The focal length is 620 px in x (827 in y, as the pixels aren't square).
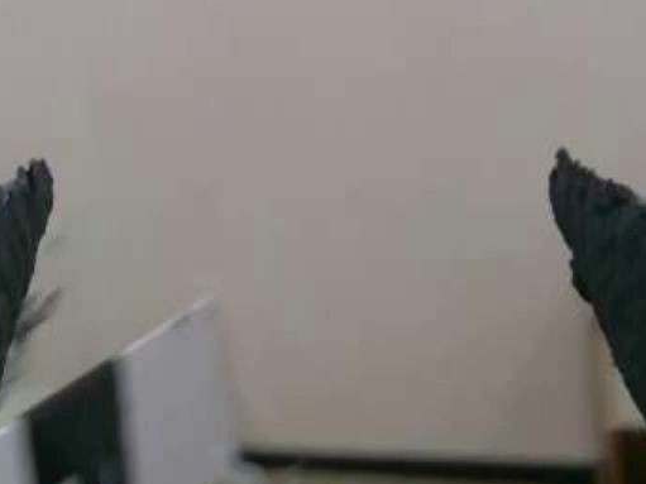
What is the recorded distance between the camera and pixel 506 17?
143.7cm

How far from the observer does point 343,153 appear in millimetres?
1622

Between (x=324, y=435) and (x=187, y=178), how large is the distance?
0.681 m

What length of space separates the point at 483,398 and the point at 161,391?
0.812 meters

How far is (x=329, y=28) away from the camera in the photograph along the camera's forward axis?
62.11 inches

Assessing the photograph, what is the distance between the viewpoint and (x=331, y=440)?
1.767 metres

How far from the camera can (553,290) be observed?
4.932 feet

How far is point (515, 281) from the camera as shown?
60.19 inches

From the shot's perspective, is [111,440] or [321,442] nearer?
[111,440]

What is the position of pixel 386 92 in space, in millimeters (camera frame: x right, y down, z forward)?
(155, -285, 1557)

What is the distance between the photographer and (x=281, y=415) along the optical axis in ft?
5.950

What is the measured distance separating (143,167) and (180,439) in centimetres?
63.1

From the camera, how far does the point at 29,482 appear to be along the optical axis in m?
1.182

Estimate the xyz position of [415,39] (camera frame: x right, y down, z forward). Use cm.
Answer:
(22.2, -37.4, 151.1)

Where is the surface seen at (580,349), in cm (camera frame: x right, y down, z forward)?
(58.8, 18.1, 150.1)

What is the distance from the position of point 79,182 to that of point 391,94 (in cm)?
105.8

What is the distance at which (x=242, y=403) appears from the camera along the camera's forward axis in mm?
1857

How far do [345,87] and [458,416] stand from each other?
0.690 meters

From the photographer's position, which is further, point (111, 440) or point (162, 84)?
point (162, 84)

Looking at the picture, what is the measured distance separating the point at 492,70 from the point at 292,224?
0.595m
